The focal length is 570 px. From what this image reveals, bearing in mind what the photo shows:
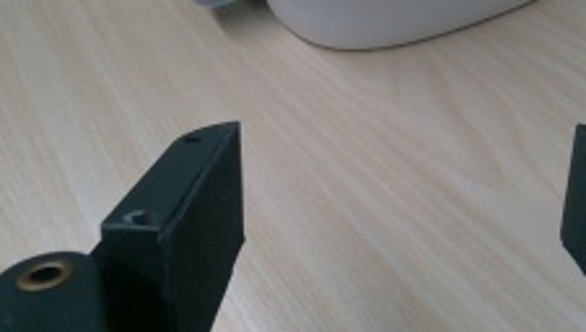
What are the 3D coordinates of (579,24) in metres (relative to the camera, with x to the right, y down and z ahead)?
(0.124, -0.061, 0.229)

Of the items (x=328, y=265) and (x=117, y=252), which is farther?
(x=328, y=265)

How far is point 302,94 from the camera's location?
0.241m

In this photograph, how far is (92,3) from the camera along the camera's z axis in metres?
0.303

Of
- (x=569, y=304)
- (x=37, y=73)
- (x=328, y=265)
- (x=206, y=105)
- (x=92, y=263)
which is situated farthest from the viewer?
(x=37, y=73)

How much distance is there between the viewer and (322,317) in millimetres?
189

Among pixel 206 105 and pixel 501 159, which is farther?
pixel 206 105

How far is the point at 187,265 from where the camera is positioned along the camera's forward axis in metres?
0.077

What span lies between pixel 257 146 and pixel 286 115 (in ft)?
0.059

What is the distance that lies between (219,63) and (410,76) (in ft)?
0.290

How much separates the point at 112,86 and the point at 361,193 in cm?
13.1

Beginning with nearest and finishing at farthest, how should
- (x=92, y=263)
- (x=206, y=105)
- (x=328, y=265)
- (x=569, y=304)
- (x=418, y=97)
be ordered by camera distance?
(x=92, y=263), (x=569, y=304), (x=328, y=265), (x=418, y=97), (x=206, y=105)

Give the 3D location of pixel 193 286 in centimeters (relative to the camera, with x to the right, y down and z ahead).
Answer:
(-1.3, 1.6, 7.9)

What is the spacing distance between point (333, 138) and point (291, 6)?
0.060 m

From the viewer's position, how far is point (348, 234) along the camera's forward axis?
0.202 meters

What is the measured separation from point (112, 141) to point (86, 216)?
0.035m

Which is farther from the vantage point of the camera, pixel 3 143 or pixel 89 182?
pixel 3 143

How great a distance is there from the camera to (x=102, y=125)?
0.837 ft

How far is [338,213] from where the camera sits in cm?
20.7

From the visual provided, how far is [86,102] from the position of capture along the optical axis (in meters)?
0.265

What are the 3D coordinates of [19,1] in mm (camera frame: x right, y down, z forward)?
(-149, -91, 318)

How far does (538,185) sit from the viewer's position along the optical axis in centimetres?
19.6

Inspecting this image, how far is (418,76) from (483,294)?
9.5 centimetres
